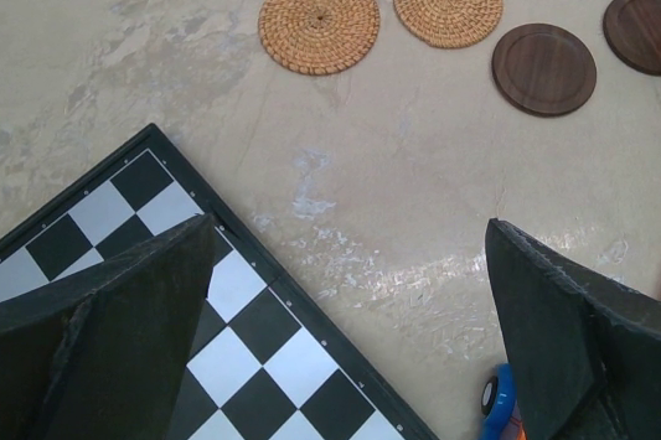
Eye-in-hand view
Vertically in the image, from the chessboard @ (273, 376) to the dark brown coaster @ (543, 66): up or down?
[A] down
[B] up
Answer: B
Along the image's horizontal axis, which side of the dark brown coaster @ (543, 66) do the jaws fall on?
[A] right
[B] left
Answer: B
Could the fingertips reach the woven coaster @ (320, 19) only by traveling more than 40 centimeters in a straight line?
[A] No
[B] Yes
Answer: A
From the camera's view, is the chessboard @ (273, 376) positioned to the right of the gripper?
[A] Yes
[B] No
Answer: B
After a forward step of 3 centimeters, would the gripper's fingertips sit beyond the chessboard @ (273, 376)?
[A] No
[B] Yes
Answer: B
